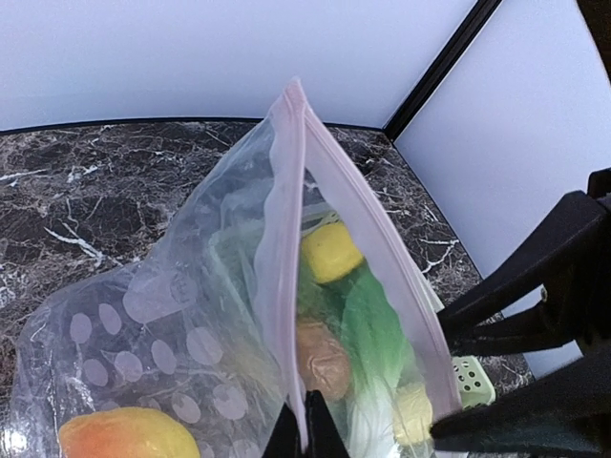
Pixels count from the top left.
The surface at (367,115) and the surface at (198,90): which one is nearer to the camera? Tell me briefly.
The surface at (198,90) is in front.
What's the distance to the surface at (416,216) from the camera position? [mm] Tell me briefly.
Depth: 562 mm.
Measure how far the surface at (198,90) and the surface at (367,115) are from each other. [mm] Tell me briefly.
Roughly 384 mm.
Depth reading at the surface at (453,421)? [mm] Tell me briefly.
Roughly 70 mm.
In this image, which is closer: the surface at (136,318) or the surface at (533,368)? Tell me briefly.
Looks like the surface at (136,318).
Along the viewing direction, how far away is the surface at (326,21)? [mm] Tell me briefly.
I'd estimate 442 mm.
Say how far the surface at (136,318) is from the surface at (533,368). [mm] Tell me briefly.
approx 700 mm
